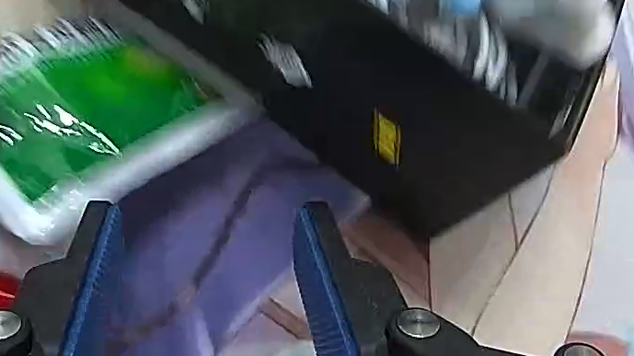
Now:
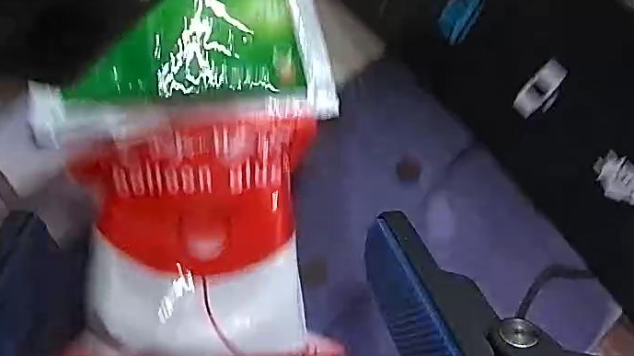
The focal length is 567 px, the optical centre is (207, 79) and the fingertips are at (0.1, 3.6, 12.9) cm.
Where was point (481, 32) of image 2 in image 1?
out of view
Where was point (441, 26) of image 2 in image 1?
out of view
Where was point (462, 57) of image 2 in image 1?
out of view
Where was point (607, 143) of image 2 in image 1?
[257, 29]
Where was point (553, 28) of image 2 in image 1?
out of view
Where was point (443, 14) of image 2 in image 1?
out of view
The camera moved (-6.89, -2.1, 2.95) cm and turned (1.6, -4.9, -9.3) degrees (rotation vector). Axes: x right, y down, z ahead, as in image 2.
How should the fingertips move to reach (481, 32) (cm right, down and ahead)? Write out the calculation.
Same point in image 1: out of view, so can't triangulate
Estimated depth ≈ 13.0 cm
Right of the camera ≈ 6.9 cm
Down from the camera ≈ -1.2 cm
From the fingertips = (right, down, depth) - fingertips = (6.9, -1.2, 13.0) - (0.1, 3.6, 12.9) = (6.8, -4.8, 0.1) cm
Between the fingers? no
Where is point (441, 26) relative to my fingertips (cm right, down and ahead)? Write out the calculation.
Same point in image 1: out of view, so can't triangulate
Estimated depth ≈ 14.2 cm
Right of the camera ≈ 6.3 cm
Down from the camera ≈ -1.4 cm
From the fingertips = (right, down, depth) - fingertips = (6.3, -1.4, 14.2) - (0.1, 3.6, 12.9) = (6.2, -5.0, 1.3) cm
Between the fingers? no
